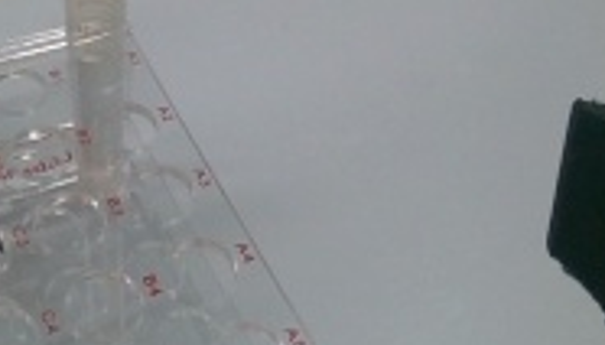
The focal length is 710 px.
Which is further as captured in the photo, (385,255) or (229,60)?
(229,60)

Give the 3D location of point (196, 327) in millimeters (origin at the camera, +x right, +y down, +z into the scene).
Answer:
(-24, 34, 158)

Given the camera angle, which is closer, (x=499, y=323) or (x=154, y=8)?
(x=499, y=323)

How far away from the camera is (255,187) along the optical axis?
273 millimetres

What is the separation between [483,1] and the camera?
1.227 ft

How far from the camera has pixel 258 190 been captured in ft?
0.895

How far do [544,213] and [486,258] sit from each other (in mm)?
37

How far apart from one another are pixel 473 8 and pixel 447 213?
0.443 ft

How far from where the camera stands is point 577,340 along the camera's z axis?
0.260 metres

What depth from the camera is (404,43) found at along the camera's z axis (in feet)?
1.123

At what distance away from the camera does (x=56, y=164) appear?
0.179 meters

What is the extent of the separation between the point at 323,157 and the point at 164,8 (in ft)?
0.364

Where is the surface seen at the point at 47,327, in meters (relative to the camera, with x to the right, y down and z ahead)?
(-0.056, 0.034, 0.151)

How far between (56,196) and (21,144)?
0.020m

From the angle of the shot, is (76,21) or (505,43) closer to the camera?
(76,21)

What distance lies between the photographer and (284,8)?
344 mm

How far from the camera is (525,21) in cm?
37.1
